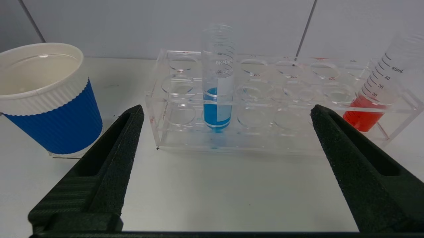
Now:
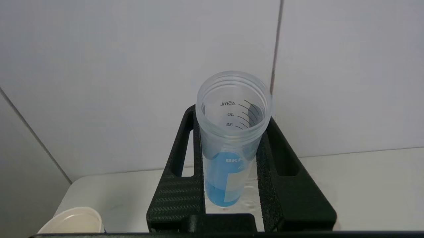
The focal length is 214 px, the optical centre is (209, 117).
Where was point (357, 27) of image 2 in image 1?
out of view
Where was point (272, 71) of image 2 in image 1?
out of view
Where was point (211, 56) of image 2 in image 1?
out of view
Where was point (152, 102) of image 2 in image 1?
out of view
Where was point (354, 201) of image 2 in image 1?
[401, 116]
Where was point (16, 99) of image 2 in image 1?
out of view
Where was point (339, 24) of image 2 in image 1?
out of view
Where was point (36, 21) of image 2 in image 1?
out of view
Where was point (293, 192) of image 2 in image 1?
on the gripper
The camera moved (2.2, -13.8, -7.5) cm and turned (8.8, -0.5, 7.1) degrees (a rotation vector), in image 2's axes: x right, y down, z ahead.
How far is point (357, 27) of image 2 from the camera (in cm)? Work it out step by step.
Match in image 1: out of view, so can't triangulate
Depth by eye: about 28.7 cm
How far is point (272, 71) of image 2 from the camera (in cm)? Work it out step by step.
Match in image 1: out of view, so can't triangulate
Depth by eye: about 32.0 cm
